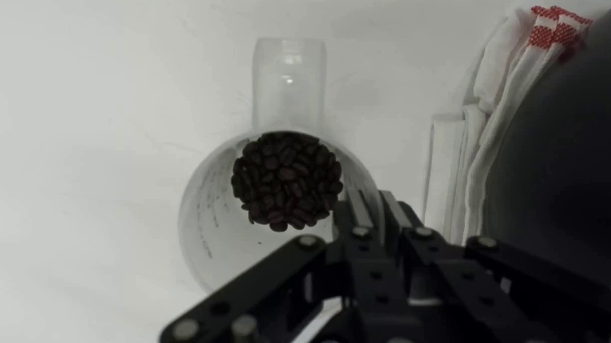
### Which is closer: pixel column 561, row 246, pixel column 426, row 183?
Pixel column 561, row 246.

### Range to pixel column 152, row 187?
230 millimeters.

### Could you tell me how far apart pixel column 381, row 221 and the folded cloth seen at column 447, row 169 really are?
84 millimeters.

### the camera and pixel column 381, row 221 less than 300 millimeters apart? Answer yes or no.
Yes.

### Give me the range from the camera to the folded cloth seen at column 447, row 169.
222 millimeters.

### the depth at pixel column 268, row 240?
228 millimeters.

